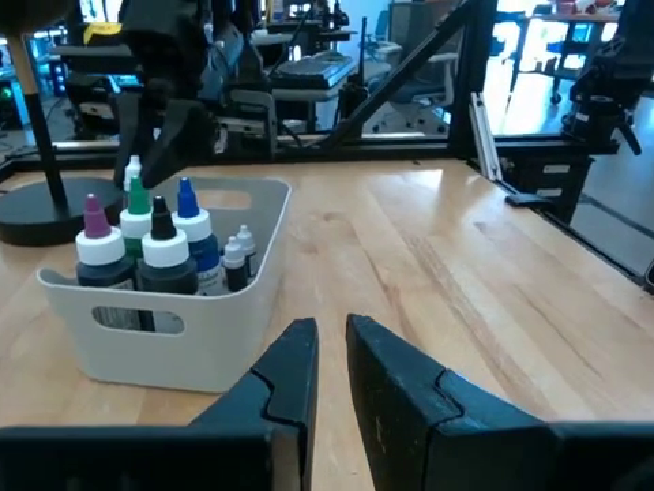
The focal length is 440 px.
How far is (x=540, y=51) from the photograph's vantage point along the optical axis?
4107 mm

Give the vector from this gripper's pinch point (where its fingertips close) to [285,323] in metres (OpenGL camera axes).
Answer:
(-0.034, -0.043, -0.244)

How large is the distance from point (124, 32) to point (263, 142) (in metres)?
0.13

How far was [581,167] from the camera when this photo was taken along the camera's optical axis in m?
0.82

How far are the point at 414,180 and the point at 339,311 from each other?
35.3 centimetres

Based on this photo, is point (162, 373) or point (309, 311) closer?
point (162, 373)

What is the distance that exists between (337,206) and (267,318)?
0.28m

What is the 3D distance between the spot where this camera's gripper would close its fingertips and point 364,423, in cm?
2.6

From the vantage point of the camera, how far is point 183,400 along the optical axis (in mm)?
277

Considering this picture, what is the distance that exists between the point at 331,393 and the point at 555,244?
33.2 centimetres

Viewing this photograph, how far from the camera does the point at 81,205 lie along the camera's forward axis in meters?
0.48

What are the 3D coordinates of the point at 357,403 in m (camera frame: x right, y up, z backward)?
(0.006, -0.034, -0.097)

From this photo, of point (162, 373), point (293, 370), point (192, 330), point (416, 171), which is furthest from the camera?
point (416, 171)

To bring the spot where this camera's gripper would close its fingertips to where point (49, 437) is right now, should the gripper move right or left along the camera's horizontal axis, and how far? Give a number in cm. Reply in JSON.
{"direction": "left", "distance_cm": 2.3}

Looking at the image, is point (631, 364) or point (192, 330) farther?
point (631, 364)

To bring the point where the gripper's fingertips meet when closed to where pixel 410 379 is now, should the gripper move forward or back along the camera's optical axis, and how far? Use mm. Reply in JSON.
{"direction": "back", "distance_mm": 37}

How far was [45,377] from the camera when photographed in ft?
0.94

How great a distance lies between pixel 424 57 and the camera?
0.71 meters

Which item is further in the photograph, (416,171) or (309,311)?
(416,171)

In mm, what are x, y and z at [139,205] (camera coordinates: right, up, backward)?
(-124, 27, -283)

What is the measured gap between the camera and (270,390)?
6.7 centimetres

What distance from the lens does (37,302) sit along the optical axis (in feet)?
1.18

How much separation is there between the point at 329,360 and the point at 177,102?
0.23 metres

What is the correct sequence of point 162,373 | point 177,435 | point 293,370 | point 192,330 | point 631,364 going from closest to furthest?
point 177,435 < point 293,370 < point 192,330 < point 162,373 < point 631,364

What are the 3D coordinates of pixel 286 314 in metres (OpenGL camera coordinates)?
(-0.034, -0.057, -0.365)

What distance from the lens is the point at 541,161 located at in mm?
814

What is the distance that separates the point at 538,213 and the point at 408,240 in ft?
0.65
